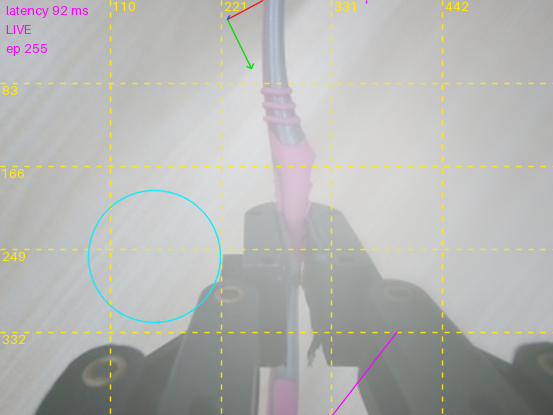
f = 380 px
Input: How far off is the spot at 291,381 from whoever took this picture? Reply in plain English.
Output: 0.092 m from the camera.
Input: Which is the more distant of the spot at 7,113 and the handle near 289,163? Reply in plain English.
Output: Probably the spot at 7,113.
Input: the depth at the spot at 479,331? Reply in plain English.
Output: Approximately 0.162 m.
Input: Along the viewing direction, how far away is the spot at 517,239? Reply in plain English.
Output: 0.167 m, roughly.
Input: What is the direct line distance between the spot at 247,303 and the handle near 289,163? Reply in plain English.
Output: It's about 0.034 m.
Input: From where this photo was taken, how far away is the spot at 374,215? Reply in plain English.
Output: 0.168 m from the camera.
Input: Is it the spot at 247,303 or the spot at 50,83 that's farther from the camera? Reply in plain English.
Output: That's the spot at 50,83.
